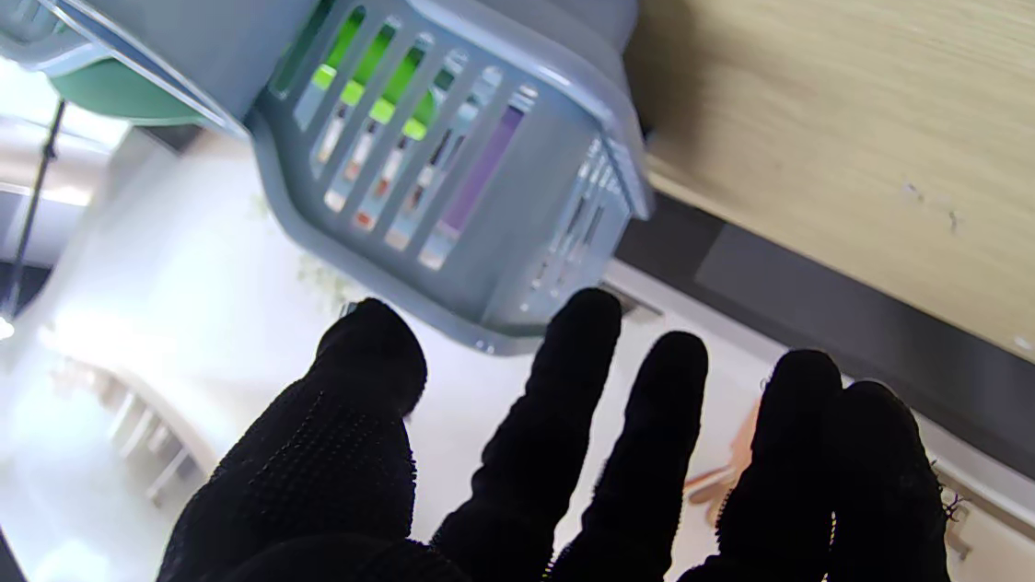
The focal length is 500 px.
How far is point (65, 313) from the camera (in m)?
0.96
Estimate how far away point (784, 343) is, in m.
0.56
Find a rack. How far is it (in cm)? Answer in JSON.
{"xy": [516, 184], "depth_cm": 24.4}
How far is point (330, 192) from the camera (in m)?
0.25
